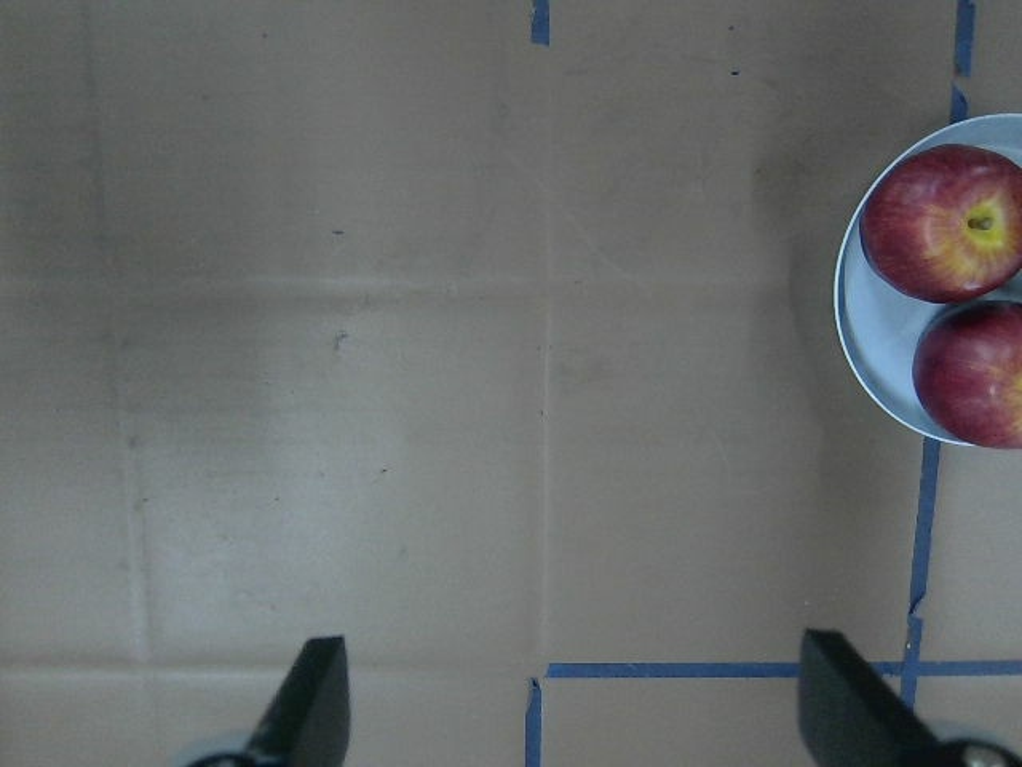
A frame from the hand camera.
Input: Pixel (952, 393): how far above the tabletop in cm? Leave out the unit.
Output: 5.0
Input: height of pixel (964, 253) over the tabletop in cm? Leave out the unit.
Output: 7.3
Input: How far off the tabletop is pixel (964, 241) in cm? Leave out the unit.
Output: 7.3
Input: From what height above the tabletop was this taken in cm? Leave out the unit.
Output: 43.3
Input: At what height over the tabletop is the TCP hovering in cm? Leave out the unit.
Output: 28.3
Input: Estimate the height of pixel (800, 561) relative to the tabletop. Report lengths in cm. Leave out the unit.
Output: 0.0
